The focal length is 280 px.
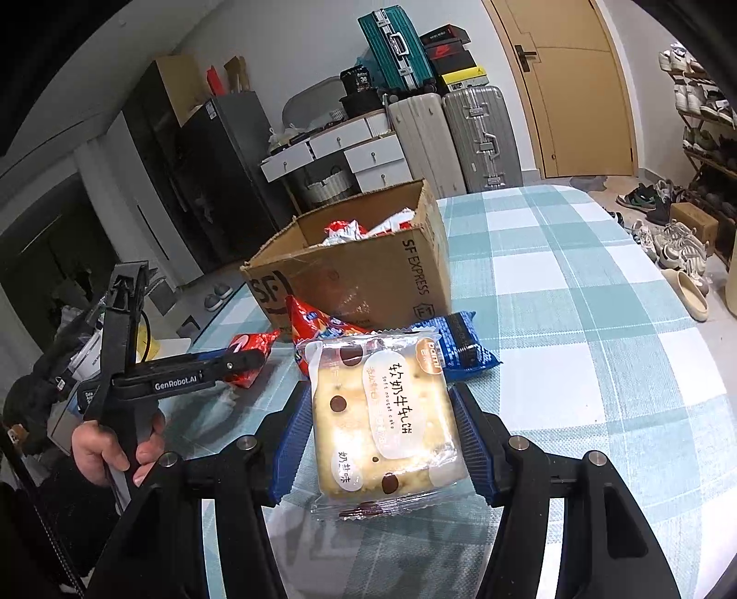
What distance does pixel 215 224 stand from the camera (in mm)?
2363

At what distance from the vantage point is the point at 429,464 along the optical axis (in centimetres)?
9.7

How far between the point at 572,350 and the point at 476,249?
8.61 inches

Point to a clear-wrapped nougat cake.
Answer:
(383,424)

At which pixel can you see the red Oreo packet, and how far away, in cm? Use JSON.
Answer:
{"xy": [251, 343], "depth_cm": 27.9}

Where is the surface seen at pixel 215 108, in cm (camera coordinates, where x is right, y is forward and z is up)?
(-134.8, 150.8, 171.4)

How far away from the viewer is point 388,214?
37.6 centimetres

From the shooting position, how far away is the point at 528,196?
1.545 ft

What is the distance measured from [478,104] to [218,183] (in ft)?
7.18

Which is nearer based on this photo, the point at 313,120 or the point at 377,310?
the point at 377,310

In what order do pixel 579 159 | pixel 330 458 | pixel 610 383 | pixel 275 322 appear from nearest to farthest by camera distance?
1. pixel 330 458
2. pixel 610 383
3. pixel 275 322
4. pixel 579 159

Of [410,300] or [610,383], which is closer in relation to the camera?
[610,383]

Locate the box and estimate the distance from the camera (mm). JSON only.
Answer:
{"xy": [369, 281], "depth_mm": 258}

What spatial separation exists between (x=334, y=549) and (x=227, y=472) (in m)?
0.15

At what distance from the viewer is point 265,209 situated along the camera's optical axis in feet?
7.02

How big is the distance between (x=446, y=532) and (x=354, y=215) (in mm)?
387

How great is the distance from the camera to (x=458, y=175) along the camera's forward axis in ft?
5.55

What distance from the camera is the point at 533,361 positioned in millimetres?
215

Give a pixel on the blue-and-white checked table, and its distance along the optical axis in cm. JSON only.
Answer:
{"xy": [576, 323], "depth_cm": 22.3}

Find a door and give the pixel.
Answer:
(571, 88)

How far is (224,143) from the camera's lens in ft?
5.72

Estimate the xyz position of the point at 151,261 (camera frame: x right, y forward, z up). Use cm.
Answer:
(-295.9, 269.0, 74.7)
